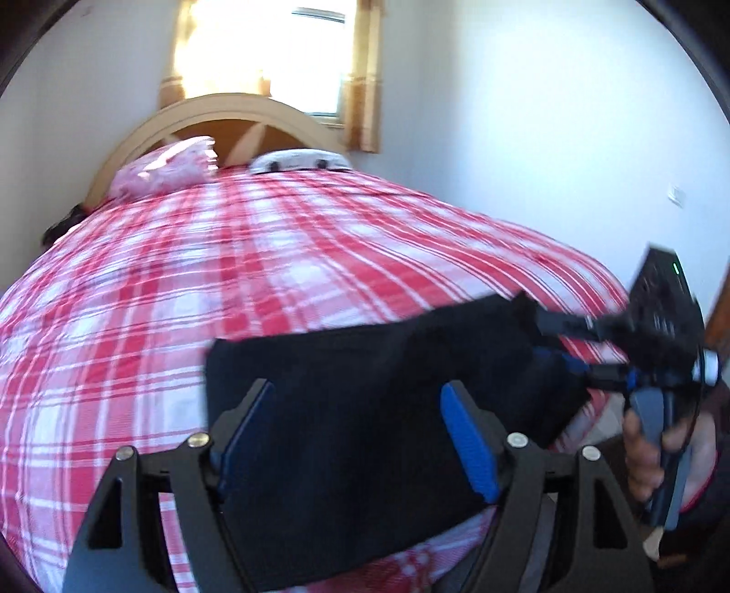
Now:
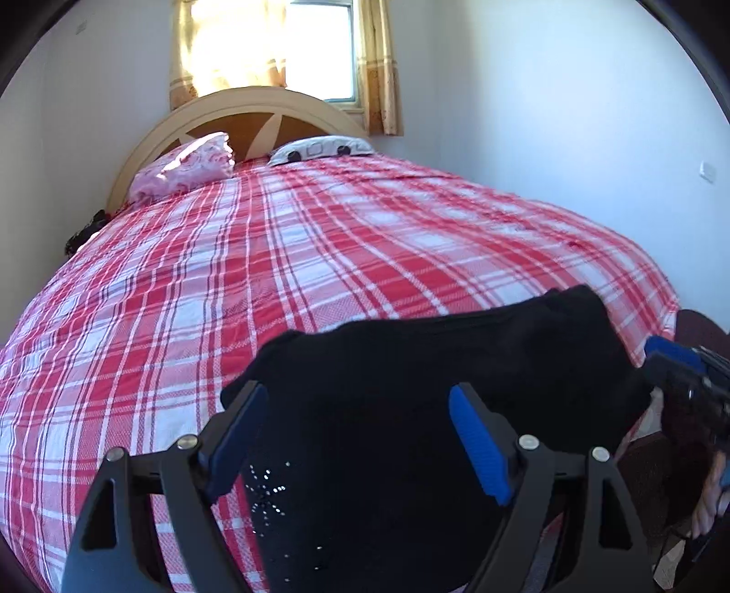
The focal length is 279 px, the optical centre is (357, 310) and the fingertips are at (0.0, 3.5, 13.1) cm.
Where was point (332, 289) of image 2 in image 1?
[326, 287]
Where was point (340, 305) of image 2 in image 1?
[335, 301]
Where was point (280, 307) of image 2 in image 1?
[277, 301]
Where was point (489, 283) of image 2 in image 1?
[465, 287]
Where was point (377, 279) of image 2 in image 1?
[366, 280]
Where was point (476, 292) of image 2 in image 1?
[454, 294]
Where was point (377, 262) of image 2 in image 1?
[364, 266]
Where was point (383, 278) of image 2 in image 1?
[372, 279]
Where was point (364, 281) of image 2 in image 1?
[354, 281]
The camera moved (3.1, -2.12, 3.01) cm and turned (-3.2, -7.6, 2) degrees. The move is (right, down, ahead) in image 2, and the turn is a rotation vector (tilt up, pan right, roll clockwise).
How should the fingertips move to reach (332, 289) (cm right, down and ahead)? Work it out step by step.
Same point in image 1: (326, 287)
Lens distortion: small
Corrected for the turn = (326, 287) rotated by (3.2, 7.6, -2) degrees = (362, 272)
Parallax in x = 362 - 332 = 30 px
Pixels from centre = 362 - 357 = 5 px
Depth = (focal length × move right - pixels from centre × move ahead) / parallax = (279 × 3.1 - 5 × 3.01) / 30 = (864.9 - 15.05) / 30 = 849.85 / 30 = 28.3 cm
Right of the camera = (x - centre x) × depth / focal length = (332 - 357) × 28.3 / 279 = -2.5 cm
Down from the camera = (y - centre y) × depth / focal length = (289 - 310) × 28.3 / 279 = -2.1 cm
From the fingertips = (right, down, depth) - fingertips = (-2.5, -2.1, 28.3) - (0.0, 3.5, 13.1) = (-2.5, -5.6, 15.2) cm
Would closing now pinch that exact spot? no
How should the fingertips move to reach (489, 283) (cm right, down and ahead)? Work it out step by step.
Same point in image 1: (465, 287)
Lens distortion: too large to triangulate
Estimated depth ≈ 25.4 cm
Right of the camera ≈ 13.2 cm
Down from the camera ≈ -2.7 cm
From the fingertips = (right, down, depth) - fingertips = (13.2, -2.7, 25.4) - (0.0, 3.5, 13.1) = (13.2, -6.2, 12.3) cm
Would closing now pinch that exact spot? no
